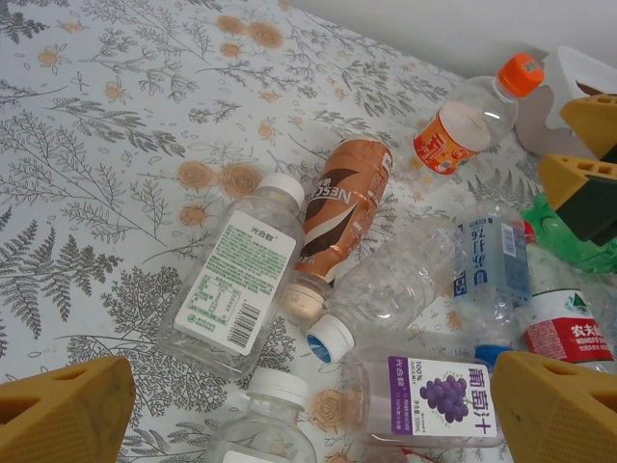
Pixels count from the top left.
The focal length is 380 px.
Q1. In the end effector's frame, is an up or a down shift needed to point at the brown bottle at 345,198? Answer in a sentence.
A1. In gripper coordinates, the vertical direction toward the brown bottle at 345,198 is down.

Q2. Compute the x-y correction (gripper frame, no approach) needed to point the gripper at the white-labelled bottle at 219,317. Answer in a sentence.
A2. Move 6 cm to the left and 8 cm down.

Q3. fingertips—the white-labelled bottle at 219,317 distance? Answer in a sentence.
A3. I'd put it at 16 cm.

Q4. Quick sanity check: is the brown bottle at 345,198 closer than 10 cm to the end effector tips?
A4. No

